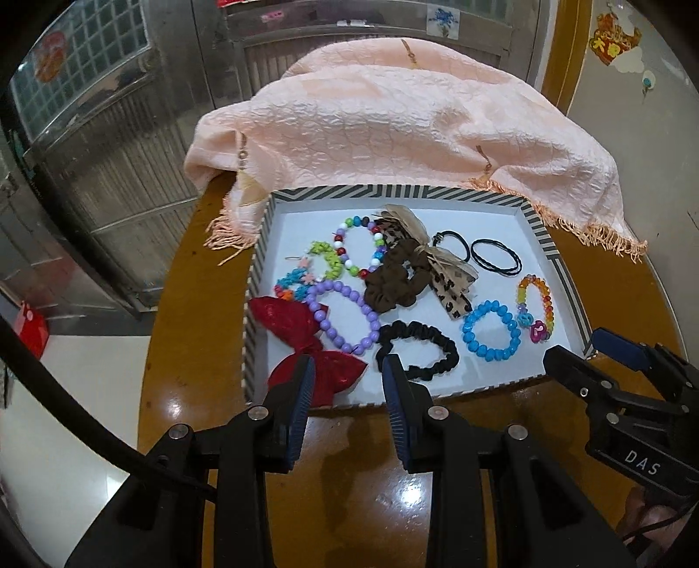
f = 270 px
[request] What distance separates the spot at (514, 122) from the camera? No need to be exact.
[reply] about 279 mm
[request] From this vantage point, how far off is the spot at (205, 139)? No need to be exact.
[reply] about 259 mm
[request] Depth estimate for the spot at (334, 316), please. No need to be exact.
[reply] about 243 mm
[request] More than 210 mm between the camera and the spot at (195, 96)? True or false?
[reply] true
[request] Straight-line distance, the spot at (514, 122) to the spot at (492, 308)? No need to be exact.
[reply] about 285 mm
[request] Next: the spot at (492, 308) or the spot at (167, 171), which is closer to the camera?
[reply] the spot at (492, 308)
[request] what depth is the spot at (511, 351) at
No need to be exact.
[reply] about 218 mm
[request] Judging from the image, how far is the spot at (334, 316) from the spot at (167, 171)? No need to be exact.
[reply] about 736 mm
